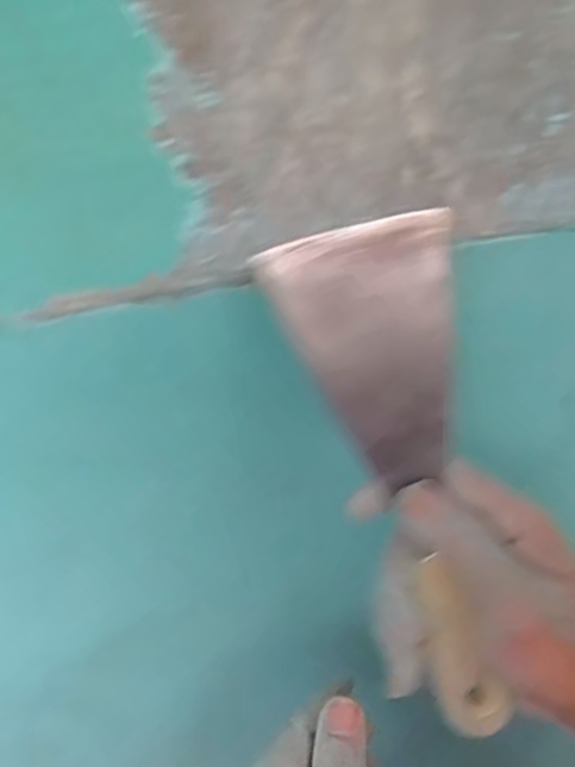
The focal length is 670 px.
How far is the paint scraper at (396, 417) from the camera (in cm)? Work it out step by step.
Edge pixels: (396, 215), (463, 736)
Real size ≈ 20.3 cm
Size in pixels = √((463 - 396)² + (736 - 215)²) = 525 px
Depth = focal length · real size / size in pixels = 670 · 20.3 / 525 = 25.9 cm
